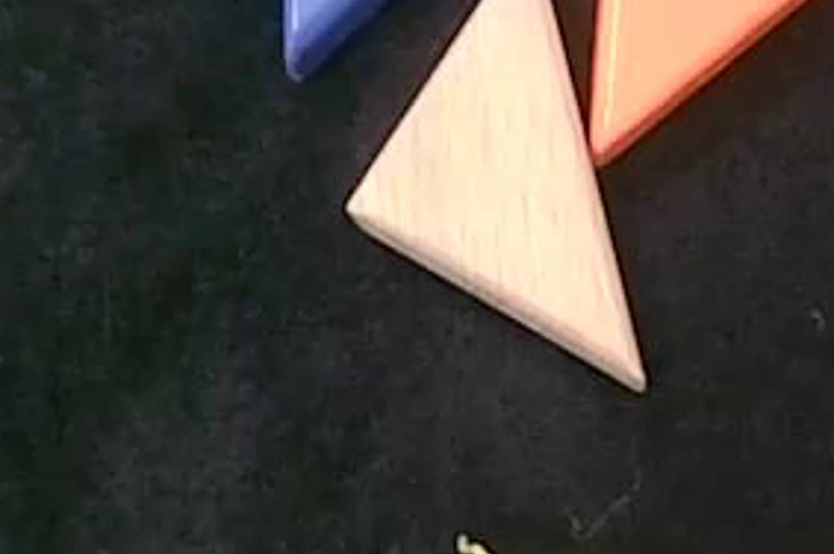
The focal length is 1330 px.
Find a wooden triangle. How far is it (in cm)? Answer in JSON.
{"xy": [505, 175], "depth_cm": 14.8}
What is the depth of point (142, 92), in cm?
15.2
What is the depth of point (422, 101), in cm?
15.0
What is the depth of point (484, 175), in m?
0.148
